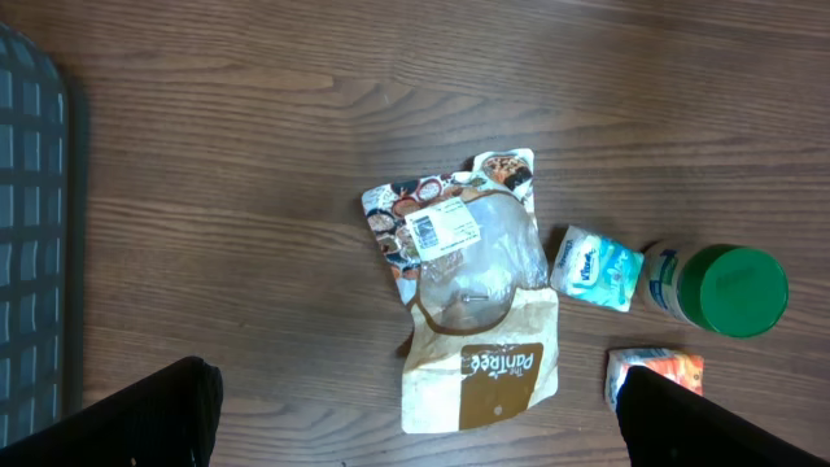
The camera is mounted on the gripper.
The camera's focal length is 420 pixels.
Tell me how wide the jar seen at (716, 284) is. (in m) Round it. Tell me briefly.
Edge to edge, the jar seen at (716, 284) spans 0.06 m.
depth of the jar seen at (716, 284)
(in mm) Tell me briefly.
From the lens, the jar seen at (716, 284) is about 293 mm away.
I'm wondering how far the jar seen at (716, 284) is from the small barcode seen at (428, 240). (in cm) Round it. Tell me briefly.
The small barcode seen at (428, 240) and the jar seen at (716, 284) are 21 cm apart.
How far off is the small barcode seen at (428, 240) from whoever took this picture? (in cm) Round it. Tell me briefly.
The distance from the camera to the small barcode seen at (428, 240) is 32 cm.
